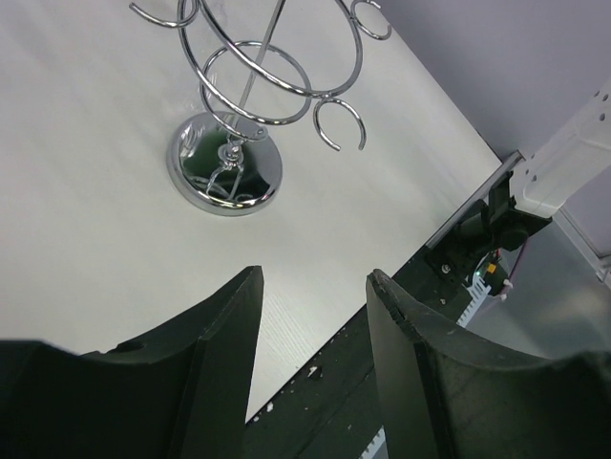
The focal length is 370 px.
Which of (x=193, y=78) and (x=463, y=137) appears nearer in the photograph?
(x=193, y=78)

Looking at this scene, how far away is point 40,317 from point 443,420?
1.307ft

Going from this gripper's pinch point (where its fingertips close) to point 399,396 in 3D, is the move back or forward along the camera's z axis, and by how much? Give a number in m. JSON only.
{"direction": "back", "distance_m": 0.058}

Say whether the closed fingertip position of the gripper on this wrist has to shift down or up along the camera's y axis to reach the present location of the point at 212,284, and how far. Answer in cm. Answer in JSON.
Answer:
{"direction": "down", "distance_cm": 4.3}

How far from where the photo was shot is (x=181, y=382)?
64mm

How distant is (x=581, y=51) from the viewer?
0.634 m

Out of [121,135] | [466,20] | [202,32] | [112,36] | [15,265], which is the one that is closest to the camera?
[15,265]

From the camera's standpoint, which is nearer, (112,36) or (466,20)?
(112,36)

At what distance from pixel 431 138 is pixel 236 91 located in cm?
36.7

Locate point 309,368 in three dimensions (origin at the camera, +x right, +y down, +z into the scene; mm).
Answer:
(-1, 161, 434)

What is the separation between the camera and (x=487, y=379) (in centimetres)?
4.6

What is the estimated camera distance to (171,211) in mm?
436

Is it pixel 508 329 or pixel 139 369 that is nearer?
pixel 139 369

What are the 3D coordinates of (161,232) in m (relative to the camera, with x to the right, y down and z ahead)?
(-0.169, 0.003, 0.423)

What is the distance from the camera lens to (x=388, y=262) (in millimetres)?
542

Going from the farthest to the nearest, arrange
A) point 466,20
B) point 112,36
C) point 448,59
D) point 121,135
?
1. point 448,59
2. point 466,20
3. point 112,36
4. point 121,135

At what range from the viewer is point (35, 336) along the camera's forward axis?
1.114 ft

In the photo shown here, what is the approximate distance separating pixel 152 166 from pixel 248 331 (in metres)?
0.381

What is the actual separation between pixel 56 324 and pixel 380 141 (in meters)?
0.515

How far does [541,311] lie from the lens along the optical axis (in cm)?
64.0

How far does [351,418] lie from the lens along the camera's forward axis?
42.9cm

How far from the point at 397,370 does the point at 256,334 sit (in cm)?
6.0

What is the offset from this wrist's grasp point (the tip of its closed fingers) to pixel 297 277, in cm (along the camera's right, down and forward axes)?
(-1.7, 4.1, 32.3)

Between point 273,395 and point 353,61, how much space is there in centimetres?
57.0

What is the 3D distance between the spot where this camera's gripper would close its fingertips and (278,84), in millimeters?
163

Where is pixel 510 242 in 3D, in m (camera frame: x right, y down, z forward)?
(0.280, 0.017, 0.518)

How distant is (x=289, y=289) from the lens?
0.462m
